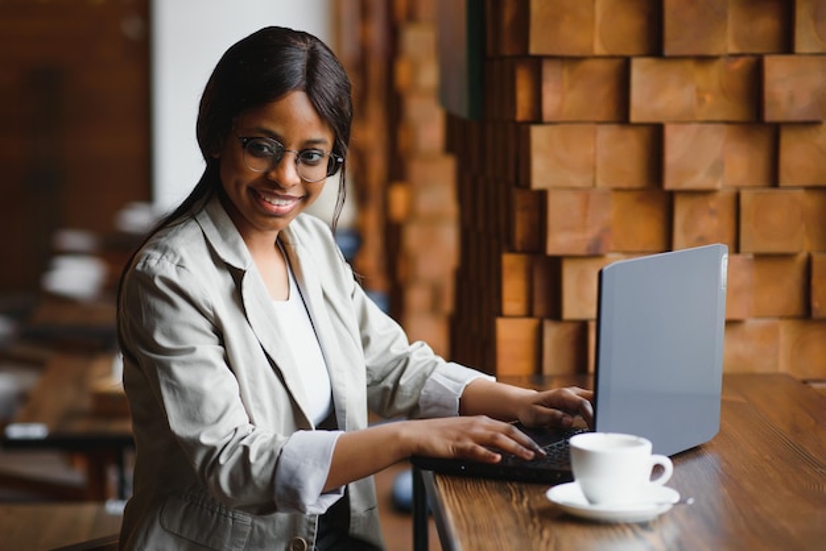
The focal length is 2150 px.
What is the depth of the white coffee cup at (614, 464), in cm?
249.5
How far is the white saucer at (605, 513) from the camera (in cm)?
251.0
